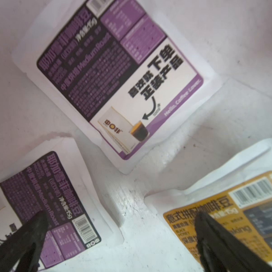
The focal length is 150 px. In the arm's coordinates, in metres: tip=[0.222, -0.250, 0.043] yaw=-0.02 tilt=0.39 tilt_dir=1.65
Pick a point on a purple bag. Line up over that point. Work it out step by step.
Purple bag: at (33, 207)
Going straight down, the gripper lands at: (121, 193)
Gap right in the picture ≈ -0.072 m
Gap up in the picture ≈ -0.007 m
Picture right, in the arm's axes = (cos(yaw), sin(yaw)) = (cos(-0.02), sin(-0.02)) = (1.000, -0.020)
Picture up, in the arm's axes = (-sin(yaw), cos(yaw)) = (0.020, 1.000)
Move = gap right · picture right + gap up · picture up = -0.072 · (1.000, -0.020) + (-0.007) · (0.020, 1.000) = (-0.072, -0.006) m
New position = tip + move = (0.222, -0.250) + (-0.072, -0.006) = (0.150, -0.256) m
Distance to move = √((-0.072)² + (-0.006)²) = 0.072 m
Lined up to begin with (within 0.02 m)? 0.072 ≥ 0.02, so no
